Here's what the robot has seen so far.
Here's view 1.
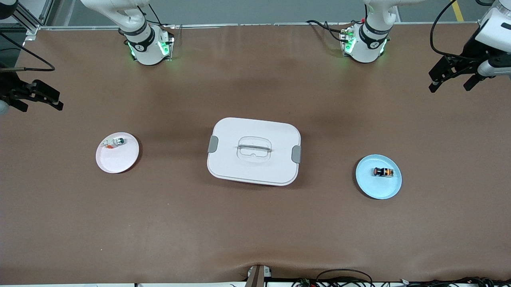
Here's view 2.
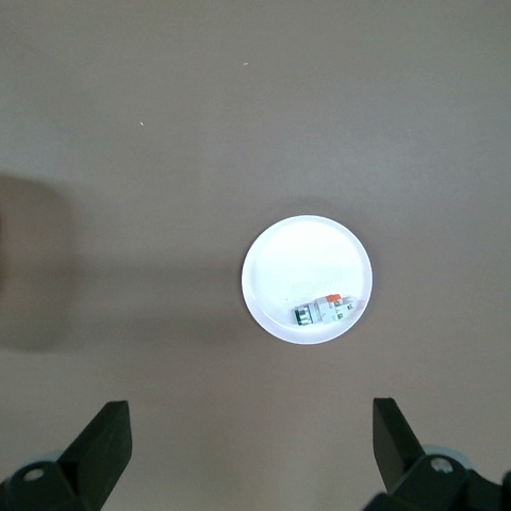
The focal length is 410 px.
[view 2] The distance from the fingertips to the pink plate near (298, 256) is 44 cm.
